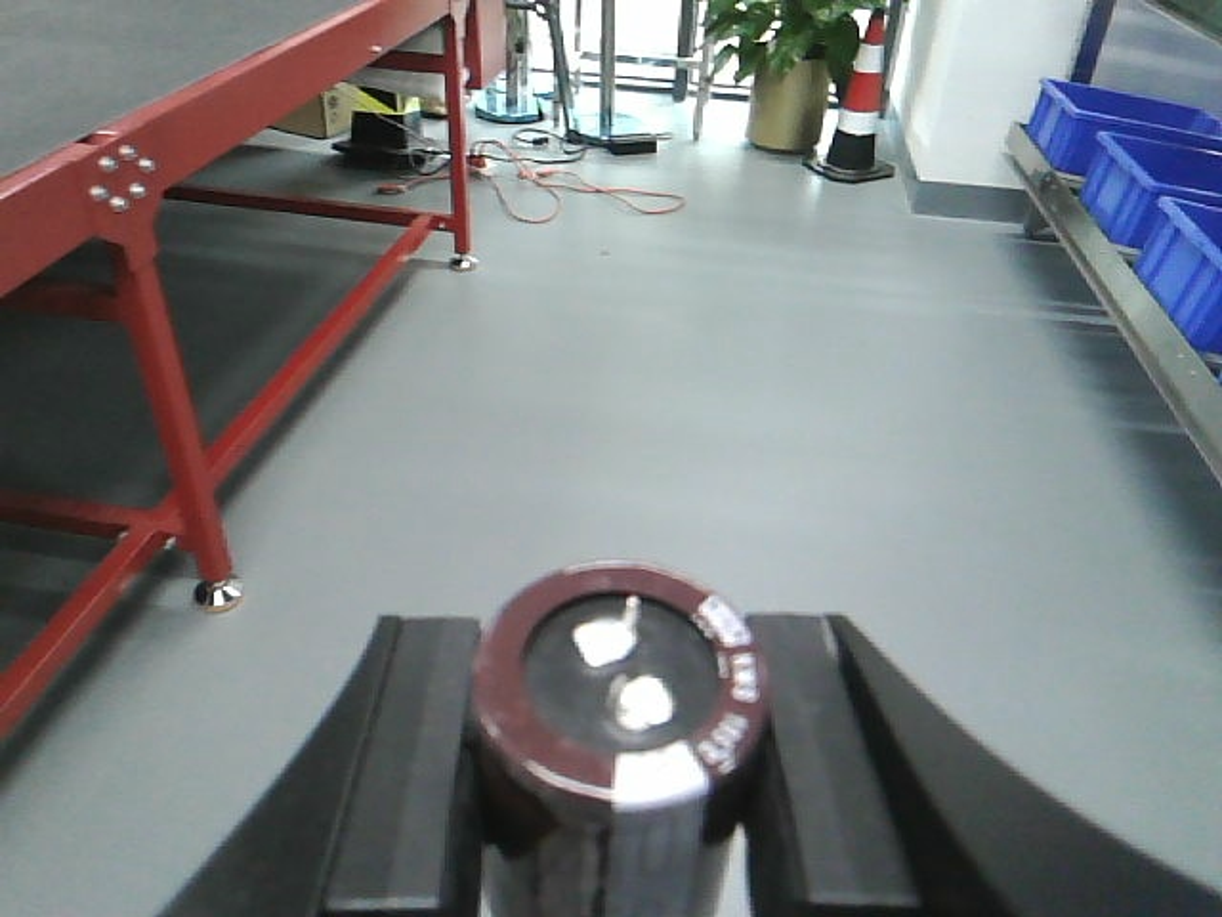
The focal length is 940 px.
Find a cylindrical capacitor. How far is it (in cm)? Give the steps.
Position in the image: (621, 682)
Endpoints: (482, 739), (758, 739)
Apparent span = 758 - 482 = 276 px
Real span: about 2.8 cm
Depth = focal length * real span / apparent span = 940 * 2.8 / 276 = 9.5 cm
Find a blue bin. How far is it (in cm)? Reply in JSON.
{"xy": [1156, 115], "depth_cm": 235.5}
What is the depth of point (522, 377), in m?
2.22
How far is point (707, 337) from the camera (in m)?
2.35
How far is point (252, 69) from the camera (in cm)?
146.5
